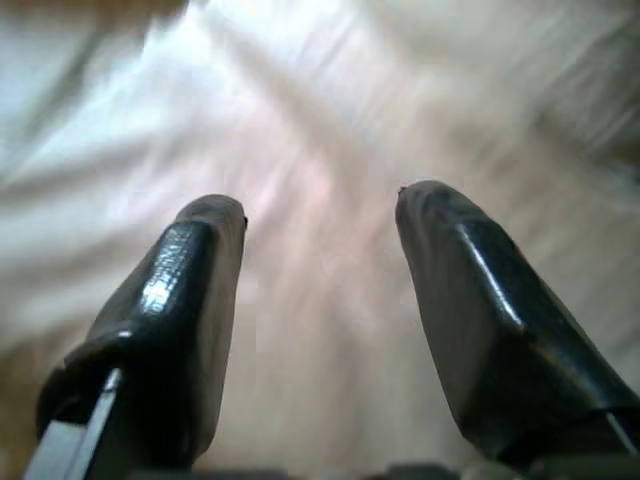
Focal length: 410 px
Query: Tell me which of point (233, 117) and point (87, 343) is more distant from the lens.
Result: Measured from the camera, the farther of point (233, 117) and point (87, 343) is point (233, 117).
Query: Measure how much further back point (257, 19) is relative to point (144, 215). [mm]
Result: In this image, point (257, 19) is behind point (144, 215) by roughly 101 mm.
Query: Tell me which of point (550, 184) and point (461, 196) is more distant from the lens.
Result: Of point (550, 184) and point (461, 196), the one sitting further away is point (550, 184).
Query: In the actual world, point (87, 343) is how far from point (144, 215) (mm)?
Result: Measured point to point, point (87, 343) and point (144, 215) are 157 mm apart.
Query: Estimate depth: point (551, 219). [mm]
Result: Point (551, 219) is at a depth of 151 mm.
